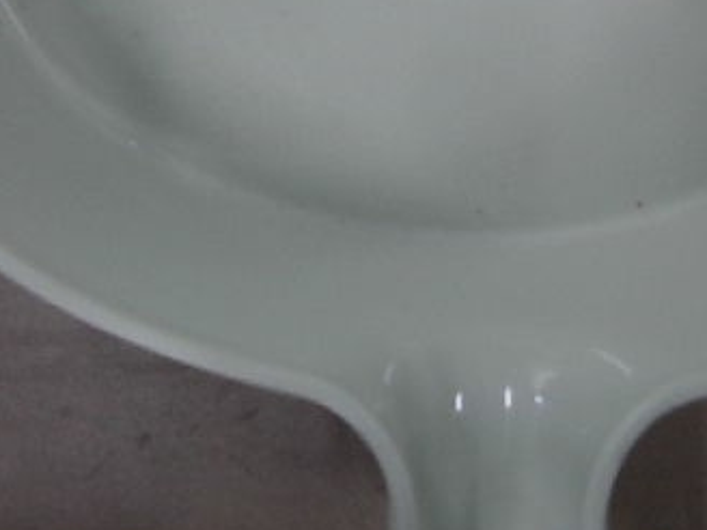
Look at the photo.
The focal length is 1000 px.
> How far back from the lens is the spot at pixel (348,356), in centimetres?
Roughly 14.2 cm from the viewpoint.
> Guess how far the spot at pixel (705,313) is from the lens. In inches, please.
Its depth is about 5.9 in.
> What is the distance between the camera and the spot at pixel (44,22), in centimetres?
Approximately 19.2 cm.
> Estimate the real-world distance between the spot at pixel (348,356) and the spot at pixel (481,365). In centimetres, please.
Around 1.9 cm.
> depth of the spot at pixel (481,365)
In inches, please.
The spot at pixel (481,365) sits about 5.6 in away.
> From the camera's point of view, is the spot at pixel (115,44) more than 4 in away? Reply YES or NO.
YES
